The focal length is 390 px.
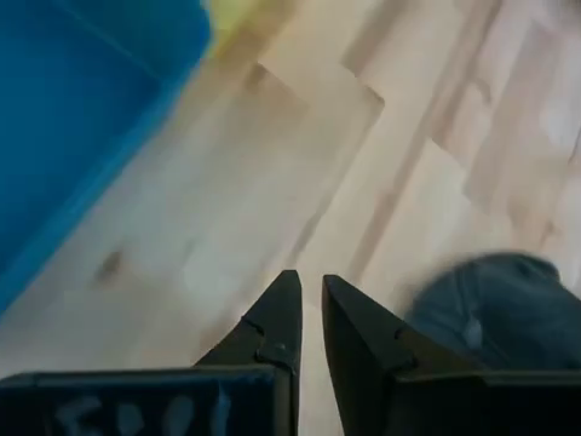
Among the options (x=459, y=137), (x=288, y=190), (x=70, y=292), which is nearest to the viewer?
(x=70, y=292)

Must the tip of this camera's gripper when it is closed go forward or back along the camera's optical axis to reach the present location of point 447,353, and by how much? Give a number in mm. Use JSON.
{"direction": "back", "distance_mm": 44}

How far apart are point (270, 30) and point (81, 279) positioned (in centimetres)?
19.1

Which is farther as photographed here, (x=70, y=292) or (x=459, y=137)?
(x=459, y=137)

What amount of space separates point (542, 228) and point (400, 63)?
178 millimetres

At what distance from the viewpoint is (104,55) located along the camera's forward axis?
0.705ft

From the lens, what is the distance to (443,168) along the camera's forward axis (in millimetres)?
294

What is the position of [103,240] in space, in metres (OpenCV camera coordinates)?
(-0.096, 0.011, 0.197)

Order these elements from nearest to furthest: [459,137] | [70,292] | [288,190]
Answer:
[70,292], [288,190], [459,137]

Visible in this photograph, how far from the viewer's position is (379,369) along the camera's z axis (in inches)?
2.52

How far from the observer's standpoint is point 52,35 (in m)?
0.21

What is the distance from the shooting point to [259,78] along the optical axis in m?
0.25

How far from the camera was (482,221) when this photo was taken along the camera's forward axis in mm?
299

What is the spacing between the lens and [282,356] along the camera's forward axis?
0.06m

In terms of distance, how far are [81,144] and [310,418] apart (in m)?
0.20

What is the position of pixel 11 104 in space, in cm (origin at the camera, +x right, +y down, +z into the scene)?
(-14.1, -5.7, 19.3)

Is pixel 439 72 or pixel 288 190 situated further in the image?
pixel 439 72

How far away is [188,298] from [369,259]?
117 mm

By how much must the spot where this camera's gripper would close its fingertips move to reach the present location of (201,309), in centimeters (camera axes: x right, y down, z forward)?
(-5.5, 2.9, 9.9)

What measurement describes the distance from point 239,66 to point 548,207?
0.909ft

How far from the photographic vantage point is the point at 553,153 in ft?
1.14

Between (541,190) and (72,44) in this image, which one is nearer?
(72,44)

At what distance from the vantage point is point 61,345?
18.1 centimetres

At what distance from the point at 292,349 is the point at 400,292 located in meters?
0.21

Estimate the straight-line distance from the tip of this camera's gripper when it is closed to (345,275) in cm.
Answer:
14.0

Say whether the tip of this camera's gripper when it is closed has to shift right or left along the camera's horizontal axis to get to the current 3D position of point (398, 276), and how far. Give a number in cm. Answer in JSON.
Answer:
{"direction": "right", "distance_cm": 6.4}

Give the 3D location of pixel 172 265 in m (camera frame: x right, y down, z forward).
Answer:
(-0.063, 0.026, 0.208)
